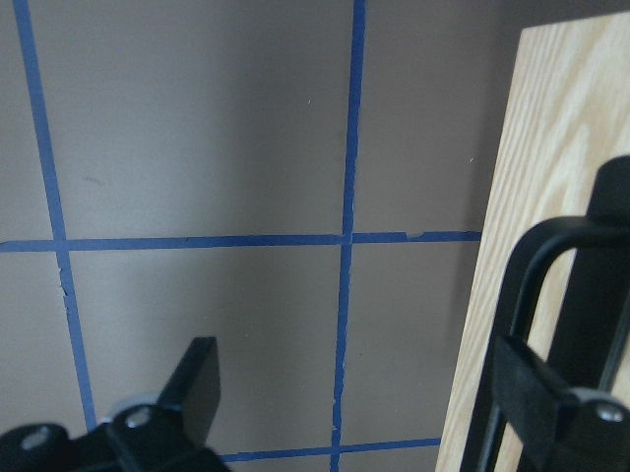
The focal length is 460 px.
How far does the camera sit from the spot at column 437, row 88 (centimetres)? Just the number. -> 37.4
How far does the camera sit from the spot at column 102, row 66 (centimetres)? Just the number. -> 33.9
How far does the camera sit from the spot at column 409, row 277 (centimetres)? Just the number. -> 42.9
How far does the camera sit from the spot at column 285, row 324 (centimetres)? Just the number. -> 42.9
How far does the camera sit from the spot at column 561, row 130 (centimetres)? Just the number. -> 21.1
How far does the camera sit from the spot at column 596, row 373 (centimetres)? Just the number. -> 15.3
